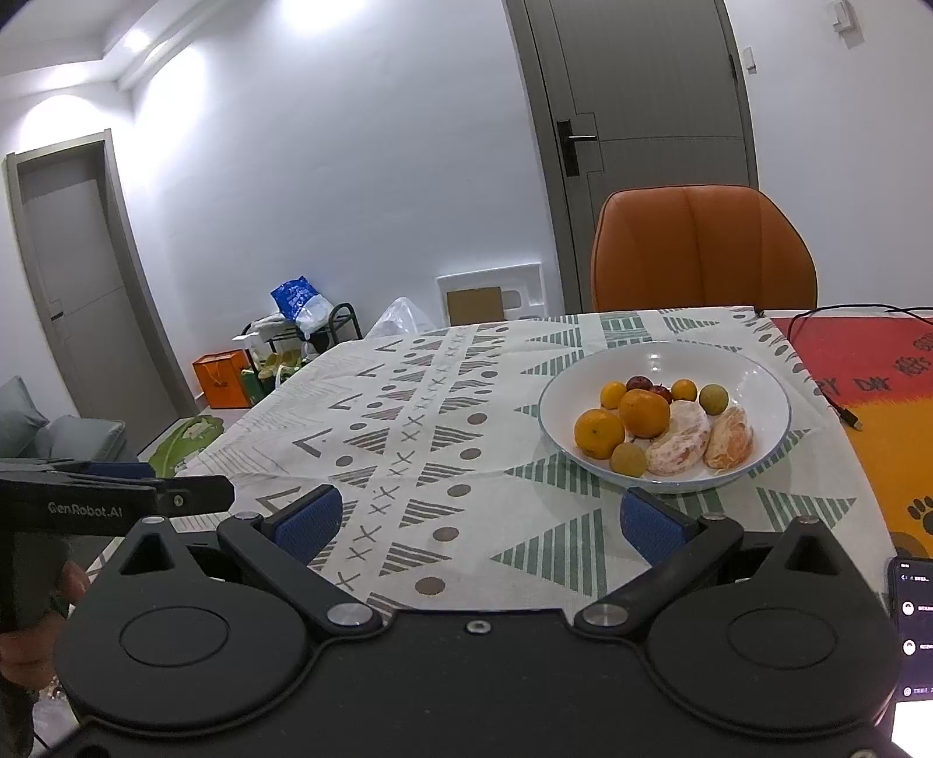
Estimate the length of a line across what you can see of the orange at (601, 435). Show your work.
Physical size ≈ 3.6 cm
Edges: (579, 417), (616, 447)
Apparent size = √((616 − 579)² + (447 − 417)²) = 48 px
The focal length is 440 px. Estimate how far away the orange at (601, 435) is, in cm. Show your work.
Distance = focal length × physical size / apparent size = 440 × 3.6 / 48 = 33.0 cm
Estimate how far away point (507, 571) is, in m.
0.259
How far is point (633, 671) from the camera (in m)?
0.044
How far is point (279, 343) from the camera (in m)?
2.229
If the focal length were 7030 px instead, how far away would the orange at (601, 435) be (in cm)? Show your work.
Distance = focal length × physical size / apparent size = 7030 × 3.6 / 48 = 527.2 cm
